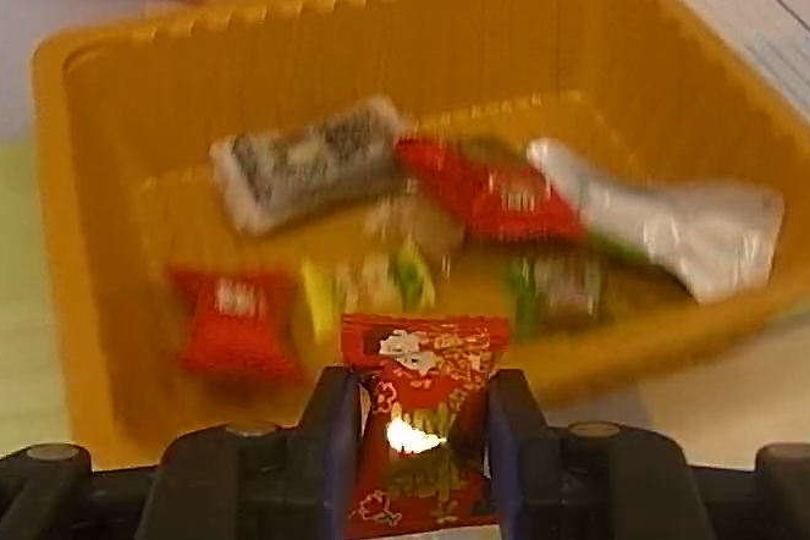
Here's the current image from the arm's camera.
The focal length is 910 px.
Which has less clearance from the photo's bottom edge, the red patterned packet seen at (501,202) or the red candy packet seen at (420,472)? -> the red candy packet
If a marble started at the orange tray seen at (576,47) and rolled straight toward the left edge of the photo, would it cross the photo's centre line? -> yes
